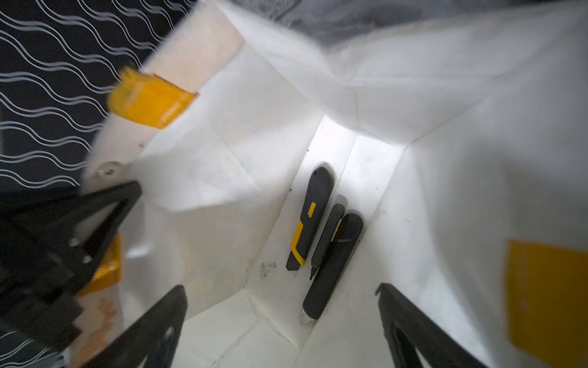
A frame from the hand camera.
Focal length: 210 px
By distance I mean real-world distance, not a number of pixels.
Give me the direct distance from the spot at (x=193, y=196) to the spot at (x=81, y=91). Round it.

I'd say 15 in.

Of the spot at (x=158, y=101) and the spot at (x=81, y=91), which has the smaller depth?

The spot at (x=158, y=101) is the nearer one.

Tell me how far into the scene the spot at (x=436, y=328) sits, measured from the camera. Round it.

Its depth is about 3 in.

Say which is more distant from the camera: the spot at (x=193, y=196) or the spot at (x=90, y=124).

The spot at (x=90, y=124) is deeper.

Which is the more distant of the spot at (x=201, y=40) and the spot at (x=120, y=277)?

The spot at (x=120, y=277) is the farther one.

